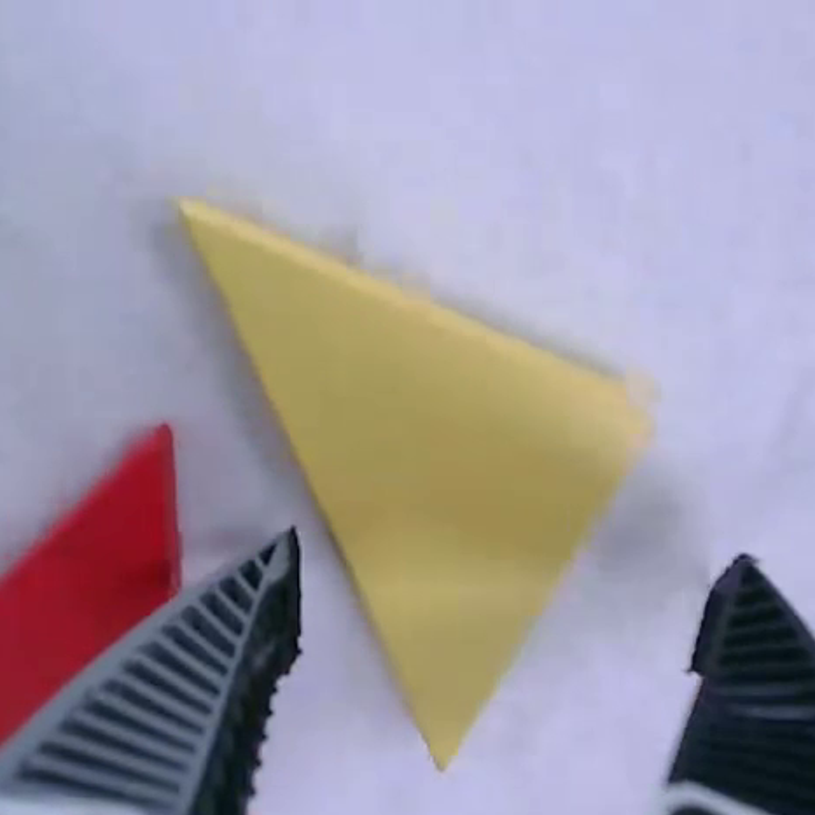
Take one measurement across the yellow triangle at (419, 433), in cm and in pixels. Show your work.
Physical span ~ 4.1 cm
Endpoints: (307, 486), (575, 360)
Span in the image = sqrt((575 - 307)**2 + (486 - 360)**2) = 296 px
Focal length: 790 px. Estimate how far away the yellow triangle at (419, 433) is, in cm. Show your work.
Depth = focal length * physical span / span in the image = 790 * 4.1 / 296 = 10.9 cm
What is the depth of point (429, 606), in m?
0.121
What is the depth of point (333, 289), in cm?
10.3
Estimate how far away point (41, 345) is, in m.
0.110
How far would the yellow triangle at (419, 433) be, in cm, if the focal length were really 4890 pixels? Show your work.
Depth = focal length * physical span / span in the image = 4890 * 4.1 / 296 = 67.7 cm
